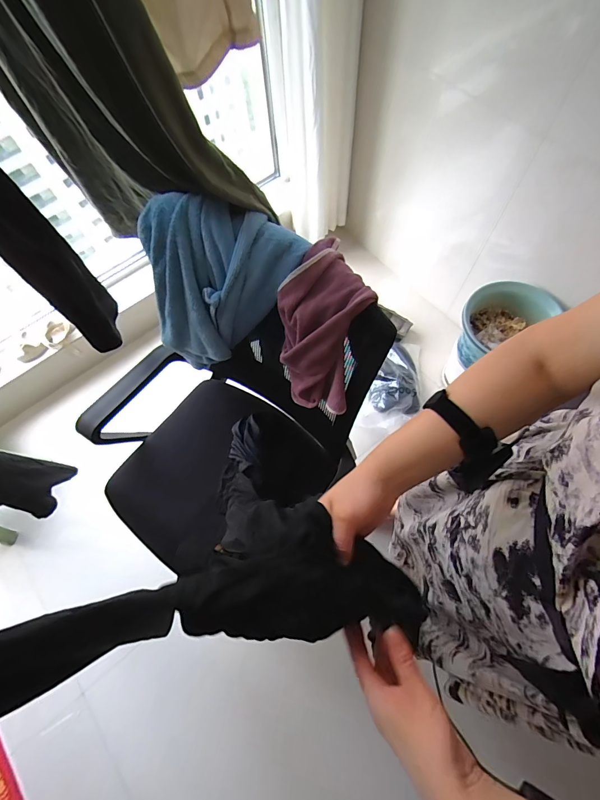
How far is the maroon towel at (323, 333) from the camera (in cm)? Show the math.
Edges: (338, 242), (293, 400)
True size ~ 26.7 cm
Apparent size = sqrt((338 - 293)**2 + (400 - 242)**2) = 164 px
Focal length ~ 360 px
Distance from the camera = focal length * true size / apparent size = 360 * 26.7 / 164 = 58.6 cm
